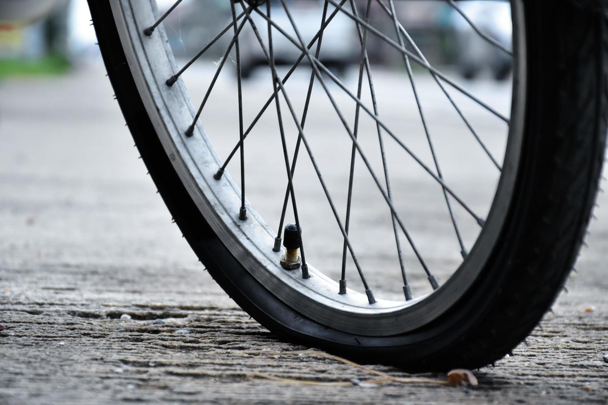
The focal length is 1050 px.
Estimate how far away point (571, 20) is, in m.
0.520
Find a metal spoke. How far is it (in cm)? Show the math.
Position in the image: (376, 118)
Edge pixels: (253, 9), (483, 224)
Apparent size = sqrt((483 - 253)^2 + (224 - 9)^2) = 315 px
True size: about 18.5 cm
Distance = focal length * true size / apparent size = 1050 * 18.5 / 315 = 61.7 cm
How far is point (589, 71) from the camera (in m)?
0.523
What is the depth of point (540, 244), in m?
0.537
